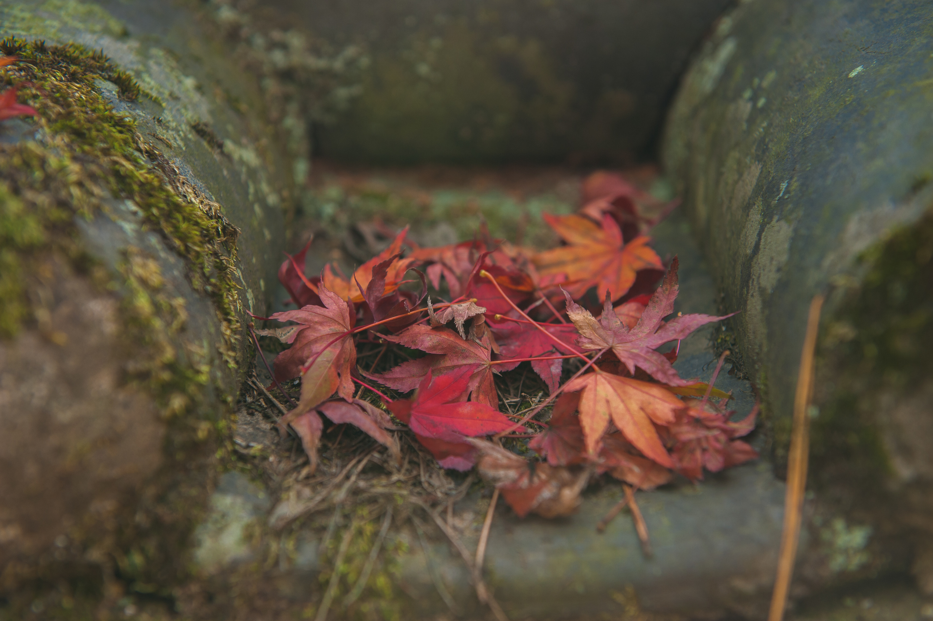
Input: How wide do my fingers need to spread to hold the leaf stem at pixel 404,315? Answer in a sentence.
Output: A grasp on the leaf stem at pixel 404,315 requires a jaw opening of about 0.1 centimeters.
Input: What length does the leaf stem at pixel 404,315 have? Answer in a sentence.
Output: Measured end to end, the leaf stem at pixel 404,315 is approximately 4.8 centimeters.
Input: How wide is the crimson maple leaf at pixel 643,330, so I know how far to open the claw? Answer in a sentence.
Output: The span of the crimson maple leaf at pixel 643,330 from edge to edge is 5.6 centimeters.
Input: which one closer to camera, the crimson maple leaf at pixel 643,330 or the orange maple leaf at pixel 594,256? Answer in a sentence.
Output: Weighing the crimson maple leaf at pixel 643,330 against the orange maple leaf at pixel 594,256 for camera distance, the nearer is the crimson maple leaf.
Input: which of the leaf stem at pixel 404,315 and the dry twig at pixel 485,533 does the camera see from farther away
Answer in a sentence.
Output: Seen from the camera, of the leaf stem at pixel 404,315 and the dry twig at pixel 485,533 the further one is the leaf stem.
